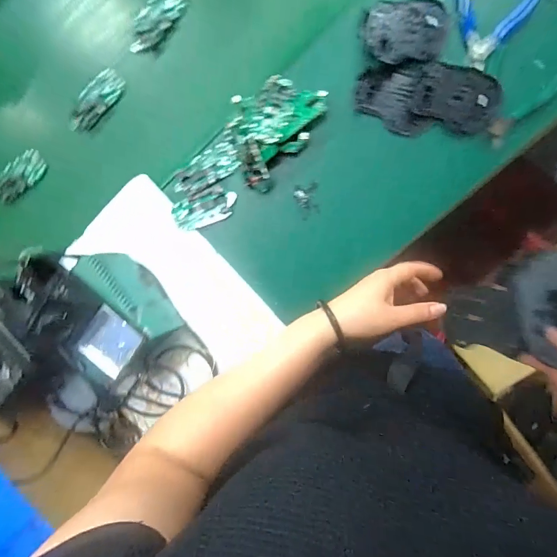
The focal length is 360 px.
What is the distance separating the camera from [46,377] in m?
0.56

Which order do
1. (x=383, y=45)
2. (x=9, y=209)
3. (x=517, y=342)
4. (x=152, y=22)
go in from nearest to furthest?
(x=517, y=342) → (x=383, y=45) → (x=152, y=22) → (x=9, y=209)

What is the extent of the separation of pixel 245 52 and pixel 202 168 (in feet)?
0.62

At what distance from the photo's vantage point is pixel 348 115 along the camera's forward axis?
0.49 metres

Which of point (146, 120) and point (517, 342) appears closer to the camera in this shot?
point (517, 342)

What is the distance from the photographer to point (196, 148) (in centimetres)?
58.1

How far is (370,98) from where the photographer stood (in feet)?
1.60

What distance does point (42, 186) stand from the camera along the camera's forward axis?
22.74 inches

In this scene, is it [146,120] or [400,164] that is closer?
[400,164]

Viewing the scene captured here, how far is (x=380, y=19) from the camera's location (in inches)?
18.24

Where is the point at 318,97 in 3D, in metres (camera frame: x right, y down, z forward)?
(0.056, -0.246, 0.493)

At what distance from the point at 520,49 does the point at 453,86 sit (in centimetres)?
9.6

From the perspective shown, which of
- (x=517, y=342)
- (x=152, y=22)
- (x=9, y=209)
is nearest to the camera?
(x=517, y=342)

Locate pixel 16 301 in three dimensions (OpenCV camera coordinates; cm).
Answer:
(-30.0, 2.7, 41.8)

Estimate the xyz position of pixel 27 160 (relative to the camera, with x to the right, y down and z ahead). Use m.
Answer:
(-0.384, -0.180, 0.569)

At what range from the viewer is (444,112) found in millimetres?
476

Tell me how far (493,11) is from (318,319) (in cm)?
47.3

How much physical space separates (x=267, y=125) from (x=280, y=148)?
3.4cm

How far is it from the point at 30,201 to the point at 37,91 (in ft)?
0.54

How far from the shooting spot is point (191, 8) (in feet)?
1.75

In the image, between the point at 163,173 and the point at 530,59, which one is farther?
the point at 163,173

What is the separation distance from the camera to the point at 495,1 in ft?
1.53

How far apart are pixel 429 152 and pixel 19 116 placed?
0.61m
